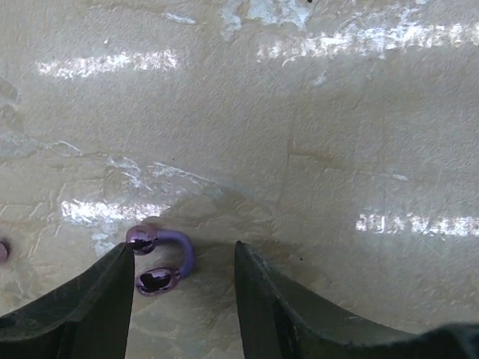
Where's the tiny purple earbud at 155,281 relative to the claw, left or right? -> Left, judging by the image.
